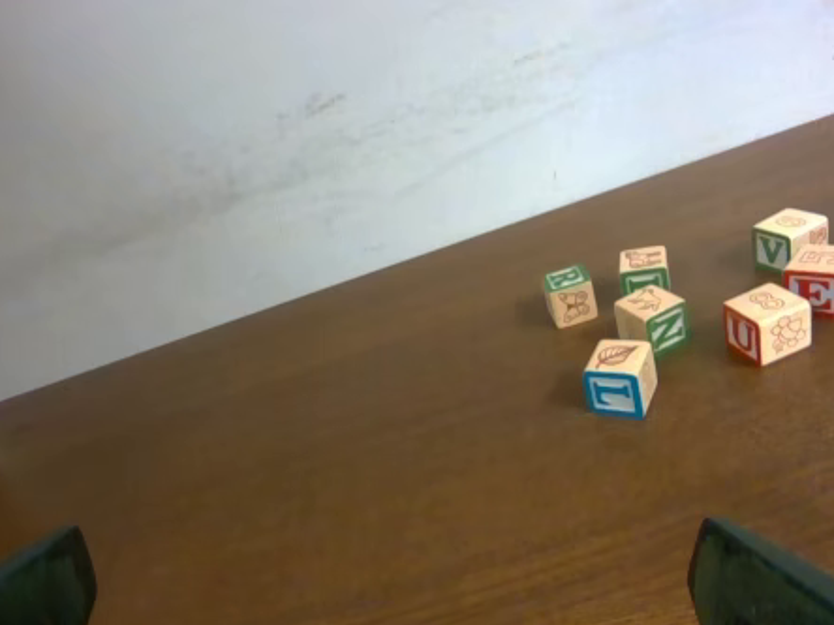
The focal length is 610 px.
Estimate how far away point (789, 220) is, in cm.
39.4
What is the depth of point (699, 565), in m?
0.094
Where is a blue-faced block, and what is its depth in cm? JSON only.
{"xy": [620, 378], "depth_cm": 32.9}
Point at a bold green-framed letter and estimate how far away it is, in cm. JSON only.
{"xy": [566, 278], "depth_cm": 42.7}
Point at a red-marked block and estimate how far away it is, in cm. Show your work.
Position in the image: (821, 280)
Edges: (817, 314), (824, 245)
Size in the image = √((824 - 817)² + (314 - 245)²) = 69 px
Actual size ≈ 4.1 cm
Depth = focal length × actual size / size in the image = 610 × 4.1 / 69 = 36.2 cm
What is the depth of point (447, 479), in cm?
35.0
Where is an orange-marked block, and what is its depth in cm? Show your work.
Position in the image: (769, 325)
Edges: (752, 289), (782, 357)
Size in the image = √((782 - 752)² + (357 - 289)²) = 74 px
Actual size ≈ 4.1 cm
Depth = focal length × actual size / size in the image = 610 × 4.1 / 74 = 33.8 cm
